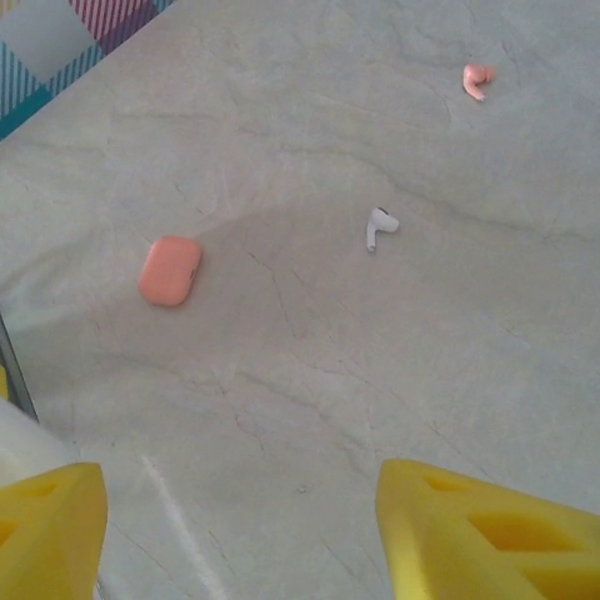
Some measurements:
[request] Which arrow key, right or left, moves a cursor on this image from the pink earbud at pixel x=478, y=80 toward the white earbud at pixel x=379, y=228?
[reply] Left
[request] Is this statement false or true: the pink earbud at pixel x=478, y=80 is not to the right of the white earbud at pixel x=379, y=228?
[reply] False
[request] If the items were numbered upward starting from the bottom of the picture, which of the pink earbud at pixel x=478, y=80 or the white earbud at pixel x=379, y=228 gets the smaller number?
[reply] The white earbud
